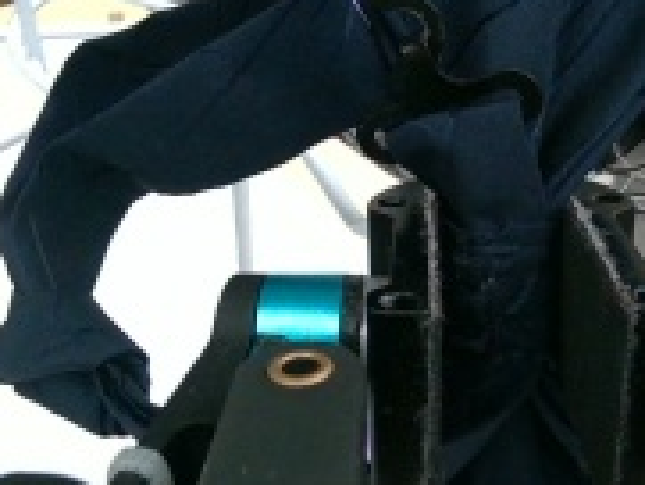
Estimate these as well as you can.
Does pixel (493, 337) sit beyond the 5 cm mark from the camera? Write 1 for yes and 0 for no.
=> 1
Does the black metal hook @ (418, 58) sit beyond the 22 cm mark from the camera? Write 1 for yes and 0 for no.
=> 0
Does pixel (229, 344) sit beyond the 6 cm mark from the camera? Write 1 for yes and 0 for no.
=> 1
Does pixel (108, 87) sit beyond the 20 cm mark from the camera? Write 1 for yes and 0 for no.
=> 0
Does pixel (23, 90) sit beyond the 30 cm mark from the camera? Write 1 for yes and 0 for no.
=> 1
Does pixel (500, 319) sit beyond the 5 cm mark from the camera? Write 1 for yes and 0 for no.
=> 1
